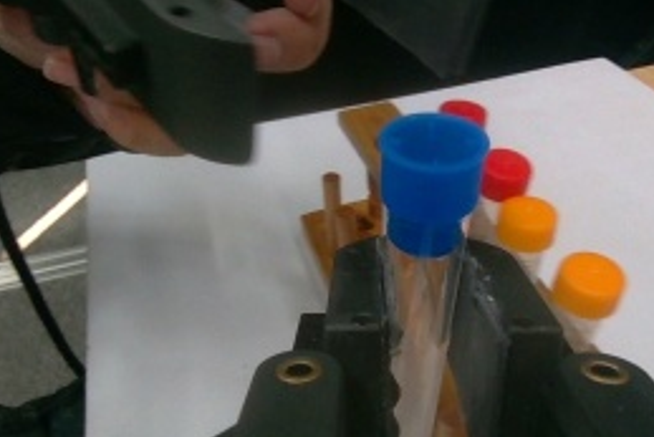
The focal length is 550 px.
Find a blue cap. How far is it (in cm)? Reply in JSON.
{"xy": [433, 183], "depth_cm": 6.5}
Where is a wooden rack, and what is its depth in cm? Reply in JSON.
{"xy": [352, 127], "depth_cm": 31.8}
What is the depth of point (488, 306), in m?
0.08
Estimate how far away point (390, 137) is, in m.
0.07
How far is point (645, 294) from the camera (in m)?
0.33
